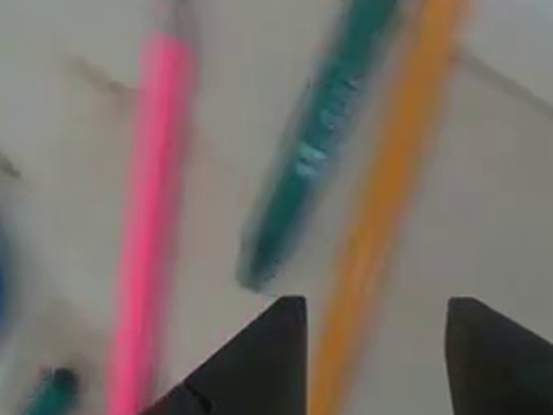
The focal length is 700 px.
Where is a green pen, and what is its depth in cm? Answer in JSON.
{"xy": [338, 104], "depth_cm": 13.7}
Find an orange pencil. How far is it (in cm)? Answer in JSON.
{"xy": [390, 179], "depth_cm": 13.5}
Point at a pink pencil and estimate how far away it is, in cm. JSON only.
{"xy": [143, 224], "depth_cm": 15.3}
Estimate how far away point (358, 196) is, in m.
0.140
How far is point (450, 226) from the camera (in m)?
0.135
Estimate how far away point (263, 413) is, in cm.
6.8
